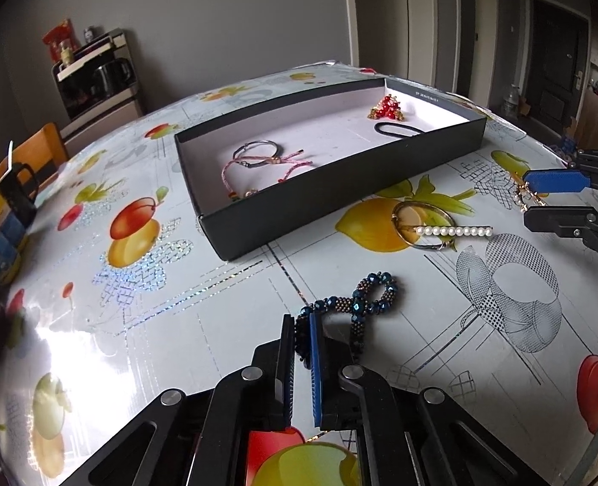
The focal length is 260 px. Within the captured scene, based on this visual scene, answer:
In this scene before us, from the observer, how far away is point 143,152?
33.6cm

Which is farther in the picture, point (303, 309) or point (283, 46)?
point (283, 46)

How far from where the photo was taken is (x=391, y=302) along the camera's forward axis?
130mm

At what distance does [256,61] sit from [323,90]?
4.099 ft

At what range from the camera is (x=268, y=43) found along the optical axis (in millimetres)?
1145

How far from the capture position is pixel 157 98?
107.3cm

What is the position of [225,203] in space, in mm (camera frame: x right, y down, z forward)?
(-59, -32, 203)

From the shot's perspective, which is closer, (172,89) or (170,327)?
(170,327)

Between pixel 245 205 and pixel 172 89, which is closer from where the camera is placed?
pixel 245 205

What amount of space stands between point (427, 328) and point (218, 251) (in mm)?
127

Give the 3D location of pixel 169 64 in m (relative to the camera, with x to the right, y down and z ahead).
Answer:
(-0.656, -0.917, 0.986)

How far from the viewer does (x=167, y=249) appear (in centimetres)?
18.3

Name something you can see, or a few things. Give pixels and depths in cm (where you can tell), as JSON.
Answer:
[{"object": "beaded bracelet", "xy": [361, 302]}, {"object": "box", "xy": [346, 198], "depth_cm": 18.2}]

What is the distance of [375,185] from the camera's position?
189mm

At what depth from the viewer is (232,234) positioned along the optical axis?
0.151m

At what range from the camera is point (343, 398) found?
2.67 inches

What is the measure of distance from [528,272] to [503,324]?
5.2 centimetres

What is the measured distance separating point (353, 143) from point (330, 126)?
49mm
